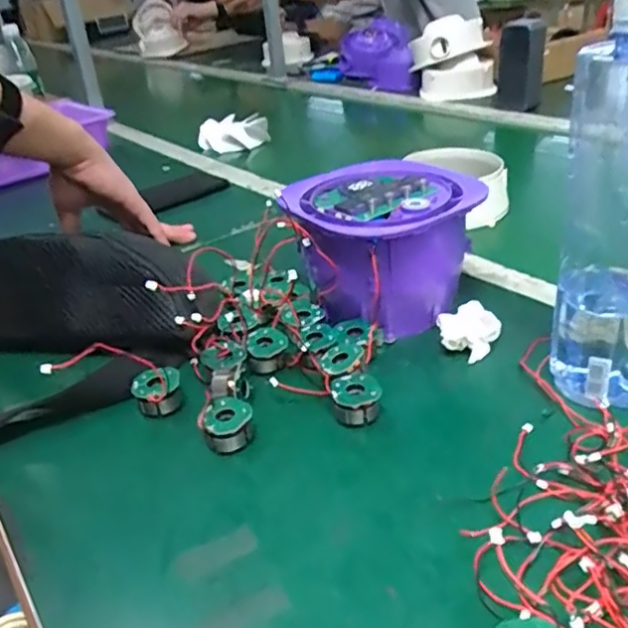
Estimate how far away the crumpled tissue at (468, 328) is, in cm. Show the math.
Opposite edges: (440, 314), (488, 354)
Real span ≈ 4.5 cm
Apparent span = √((488 - 440)² + (354 - 314)²) = 62 px
Focal length ≈ 610 px
Distance = focal length · real span / apparent span = 610 · 4.5 / 62 = 44.3 cm
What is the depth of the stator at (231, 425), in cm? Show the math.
Opposite edges: (228, 396), (228, 455)
Real span ≈ 3.6 cm
Apparent span = 455 - 396 = 59 px
Distance = focal length · real span / apparent span = 610 · 3.6 / 59 = 37.2 cm
